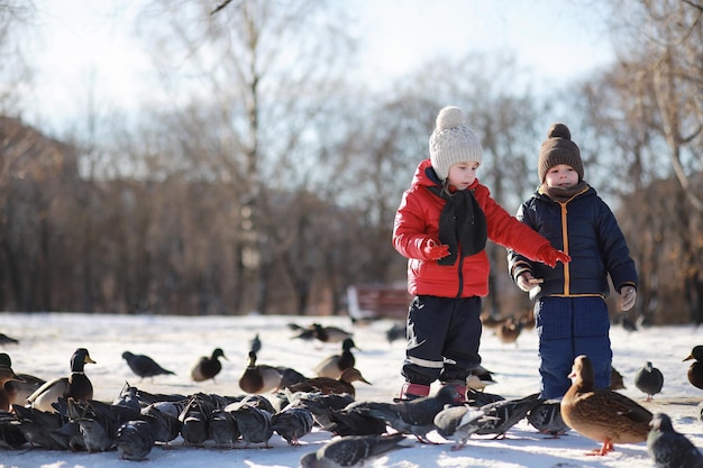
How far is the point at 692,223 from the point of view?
28859 mm

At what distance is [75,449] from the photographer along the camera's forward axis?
4.68 meters

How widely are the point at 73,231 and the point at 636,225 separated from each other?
23041 millimetres

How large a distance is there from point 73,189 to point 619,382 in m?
31.1

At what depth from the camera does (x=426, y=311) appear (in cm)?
508

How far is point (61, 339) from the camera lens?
542 inches

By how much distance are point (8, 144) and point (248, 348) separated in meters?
10.2

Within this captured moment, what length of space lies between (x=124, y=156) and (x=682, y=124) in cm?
2461

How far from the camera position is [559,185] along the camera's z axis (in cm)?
527

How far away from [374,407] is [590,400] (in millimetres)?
1149

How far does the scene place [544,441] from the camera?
4.40 meters

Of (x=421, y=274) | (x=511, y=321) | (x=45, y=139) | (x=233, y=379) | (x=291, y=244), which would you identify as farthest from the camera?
(x=291, y=244)

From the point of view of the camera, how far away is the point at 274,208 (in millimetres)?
31281

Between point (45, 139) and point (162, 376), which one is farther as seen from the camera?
point (45, 139)

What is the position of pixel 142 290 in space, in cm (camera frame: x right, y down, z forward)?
(-904, 242, 3531)

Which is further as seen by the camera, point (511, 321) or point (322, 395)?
point (511, 321)

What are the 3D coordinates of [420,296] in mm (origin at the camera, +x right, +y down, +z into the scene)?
(435, 396, 5156)

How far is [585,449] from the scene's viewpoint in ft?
13.6

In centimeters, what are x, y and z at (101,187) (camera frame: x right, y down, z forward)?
(-1083, -199, 3544)

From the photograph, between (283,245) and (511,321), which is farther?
(283,245)

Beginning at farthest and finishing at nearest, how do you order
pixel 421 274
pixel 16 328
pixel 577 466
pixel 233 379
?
pixel 16 328 → pixel 233 379 → pixel 421 274 → pixel 577 466

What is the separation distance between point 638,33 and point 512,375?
5.00 meters

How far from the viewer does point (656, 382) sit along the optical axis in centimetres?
664
